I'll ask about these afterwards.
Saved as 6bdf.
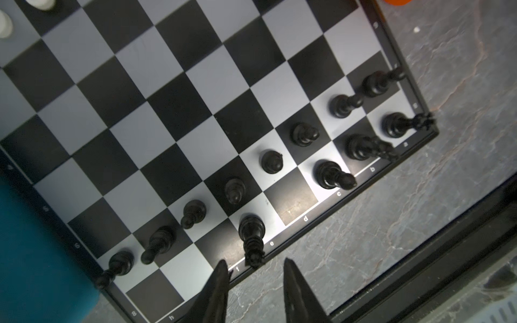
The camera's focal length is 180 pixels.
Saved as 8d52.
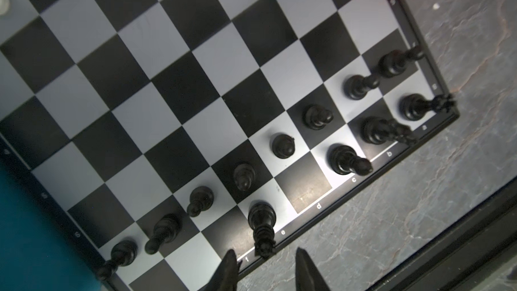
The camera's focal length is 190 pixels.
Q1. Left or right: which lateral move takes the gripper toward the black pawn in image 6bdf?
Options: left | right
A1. left

